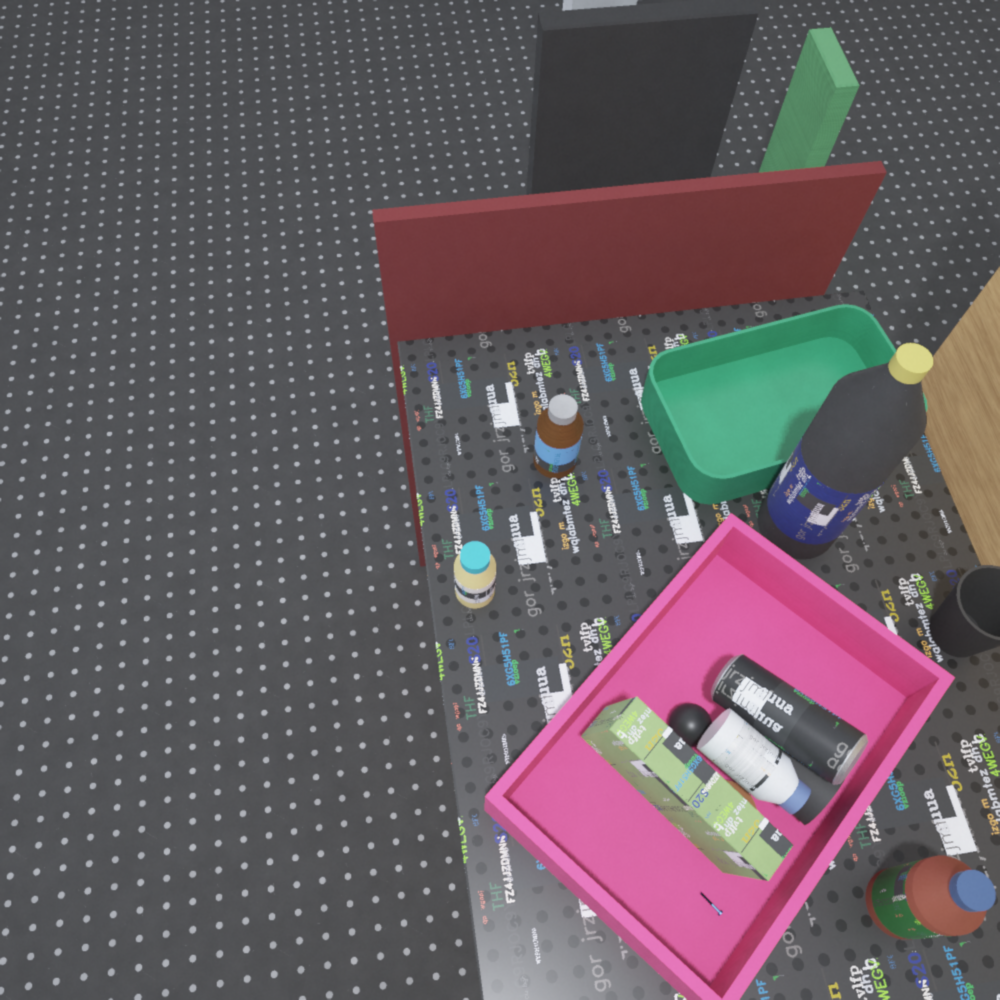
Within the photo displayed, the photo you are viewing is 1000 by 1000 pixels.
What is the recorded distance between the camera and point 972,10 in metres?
2.87

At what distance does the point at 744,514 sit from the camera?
3.381 ft

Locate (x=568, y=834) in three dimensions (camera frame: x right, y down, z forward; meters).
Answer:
(0.065, 0.317, 0.866)

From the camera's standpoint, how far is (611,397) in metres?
1.10

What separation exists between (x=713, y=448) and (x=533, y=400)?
219 millimetres

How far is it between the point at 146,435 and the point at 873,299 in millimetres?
1811

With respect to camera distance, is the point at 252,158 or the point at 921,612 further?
the point at 252,158

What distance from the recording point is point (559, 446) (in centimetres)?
98.2

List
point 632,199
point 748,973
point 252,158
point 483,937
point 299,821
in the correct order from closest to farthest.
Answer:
point 748,973
point 483,937
point 632,199
point 299,821
point 252,158

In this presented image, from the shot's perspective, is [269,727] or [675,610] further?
[269,727]

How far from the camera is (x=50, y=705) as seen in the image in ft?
5.91

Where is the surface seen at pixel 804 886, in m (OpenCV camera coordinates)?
(0.261, 0.331, 0.782)

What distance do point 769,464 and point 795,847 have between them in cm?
38.9

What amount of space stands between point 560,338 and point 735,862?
636mm

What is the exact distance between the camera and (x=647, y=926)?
0.83 meters

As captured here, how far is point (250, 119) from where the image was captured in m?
2.57

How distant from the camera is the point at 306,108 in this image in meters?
2.60
